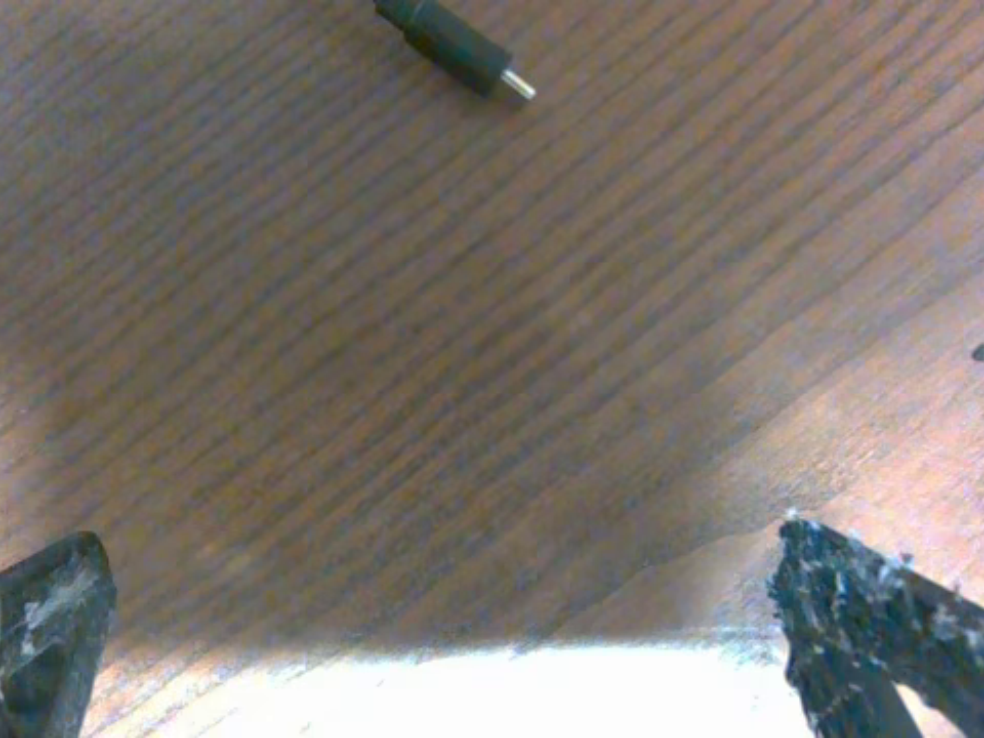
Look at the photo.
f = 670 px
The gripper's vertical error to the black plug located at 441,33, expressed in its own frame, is 3 in up.
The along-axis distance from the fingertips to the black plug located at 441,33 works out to 2 in.
